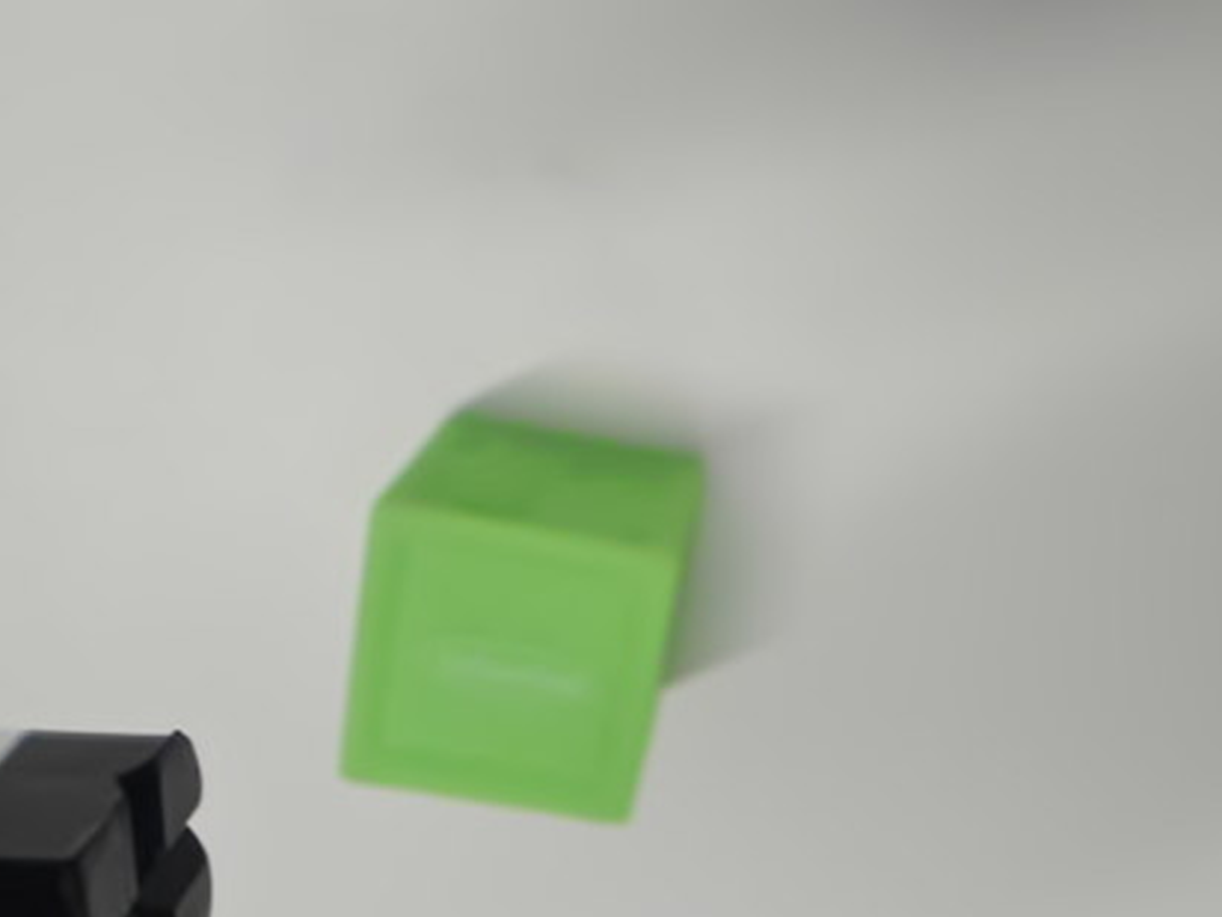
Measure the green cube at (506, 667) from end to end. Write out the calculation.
Real size ≈ 7.4 cm
Edge pixels: (481, 800), (552, 430)
Size in pixels = sqrt((552 - 481)^2 + (800 - 430)^2) = 377 px
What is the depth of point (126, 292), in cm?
30.6
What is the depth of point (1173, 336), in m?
0.304
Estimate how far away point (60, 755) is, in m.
0.102
